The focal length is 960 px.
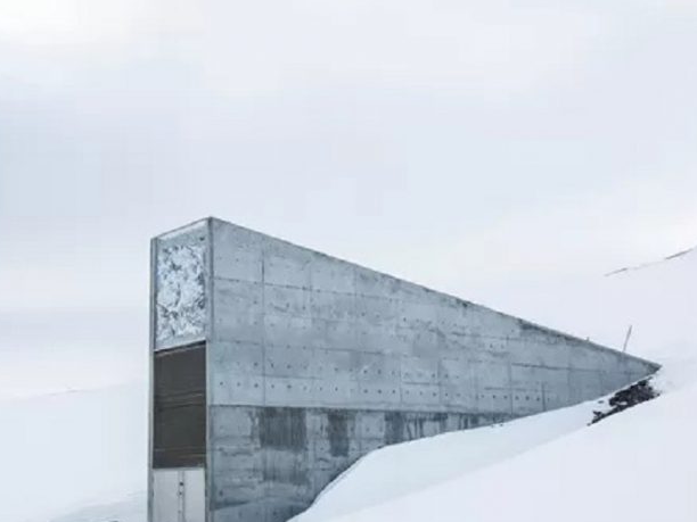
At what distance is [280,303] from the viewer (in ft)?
55.4

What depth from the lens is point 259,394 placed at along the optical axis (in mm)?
16323

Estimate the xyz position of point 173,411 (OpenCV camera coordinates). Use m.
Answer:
(-3.03, 2.60, 16.69)

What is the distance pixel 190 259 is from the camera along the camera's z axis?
16.6 metres

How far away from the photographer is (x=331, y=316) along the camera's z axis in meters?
17.6

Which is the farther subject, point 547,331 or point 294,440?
point 547,331

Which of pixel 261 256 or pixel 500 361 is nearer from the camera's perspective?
pixel 261 256

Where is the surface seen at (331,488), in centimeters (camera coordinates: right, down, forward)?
(-29, 395, 1683)

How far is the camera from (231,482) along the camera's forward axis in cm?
1570

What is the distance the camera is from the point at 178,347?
16.8 metres

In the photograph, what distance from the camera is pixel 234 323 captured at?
16208 millimetres

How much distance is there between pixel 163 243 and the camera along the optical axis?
57.0 ft

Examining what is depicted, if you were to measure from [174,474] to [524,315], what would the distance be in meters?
24.4

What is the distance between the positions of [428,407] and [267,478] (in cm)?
399

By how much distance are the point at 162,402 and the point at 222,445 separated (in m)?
1.91

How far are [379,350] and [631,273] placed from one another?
2470cm

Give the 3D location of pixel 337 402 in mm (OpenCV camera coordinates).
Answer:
(-199, 2540, 17406)

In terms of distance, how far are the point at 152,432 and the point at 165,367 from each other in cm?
118

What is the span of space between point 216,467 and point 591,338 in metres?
19.0

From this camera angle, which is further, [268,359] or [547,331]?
[547,331]

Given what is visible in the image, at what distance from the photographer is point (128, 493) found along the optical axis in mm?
24208
